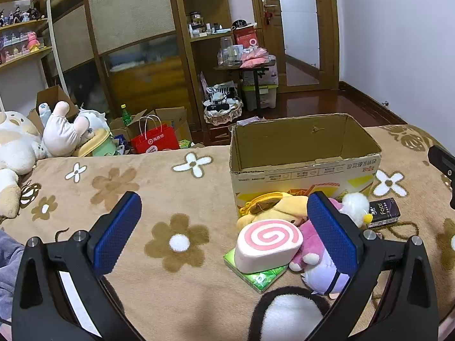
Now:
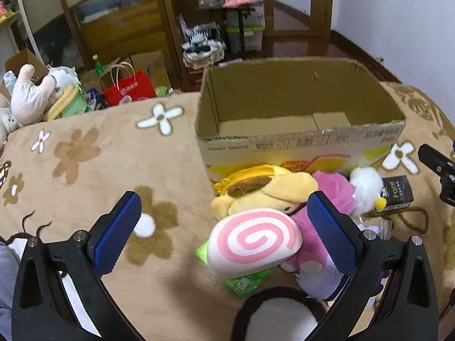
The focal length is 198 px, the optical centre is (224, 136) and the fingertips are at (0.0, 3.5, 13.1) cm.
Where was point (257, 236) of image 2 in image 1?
[271, 234]
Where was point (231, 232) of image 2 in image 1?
[253, 231]
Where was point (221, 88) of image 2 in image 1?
[243, 141]
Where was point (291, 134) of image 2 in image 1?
[293, 168]
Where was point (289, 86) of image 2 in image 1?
[295, 138]
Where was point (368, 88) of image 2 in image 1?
[355, 134]
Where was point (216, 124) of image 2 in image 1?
[239, 169]
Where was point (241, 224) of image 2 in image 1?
[260, 227]
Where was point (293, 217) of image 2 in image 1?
[297, 226]
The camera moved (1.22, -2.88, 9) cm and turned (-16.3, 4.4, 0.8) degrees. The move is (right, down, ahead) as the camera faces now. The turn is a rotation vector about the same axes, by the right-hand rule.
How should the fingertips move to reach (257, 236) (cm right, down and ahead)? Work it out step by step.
Same point in image 1: (271, 234)
Lens distortion: noticeable, but triangulation still works here
With the camera's turn undone = (271, 234) rotated by (16.3, -4.4, -0.8) degrees = (253, 170)
Parallax in y = 170 - 236 = -66 px
Pixels from centre = 170 - 136 = 34 px
Depth = (focal length * move down - pixels from centre * move ahead) / parallax = (198 * (-2.88) - 34 * 9) / (-66) = (-570.24 - 306) / (-66) = -876.24 / (-66) = 13.3 cm
Right of the camera: about 2.5 cm
Down from the camera: about 7.5 cm
Offset = (right, down, depth) - fingertips = (2.5, 7.5, 13.3) - (0.0, 3.5, 13.1) = (2.5, 4.0, 0.2) cm
Would the fingertips close on that exact spot? no
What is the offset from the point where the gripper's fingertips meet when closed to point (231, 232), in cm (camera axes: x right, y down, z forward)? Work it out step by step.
Same point in image 1: (253, 231)
Lens distortion: noticeable, but triangulation still works here
With the camera's turn undone = (253, 231) rotated by (16.3, -4.4, -0.8) degrees = (237, 168)
Parallax in y = 168 - 232 = -64 px
Pixels from centre = 168 - 136 = 32 px
Depth = (focal length * move down - pixels from centre * move ahead) / parallax = (198 * (-2.88) - 32 * 9) / (-64) = (-570.24 - 288) / (-64) = -858.24 / (-64) = 13.4 cm
Right of the camera: about 0.5 cm
Down from the camera: about 7.1 cm
Offset = (right, down, depth) - fingertips = (0.5, 7.1, 13.4) - (0.0, 3.5, 13.1) = (0.5, 3.6, 0.3) cm
Would the fingertips close on that exact spot? no
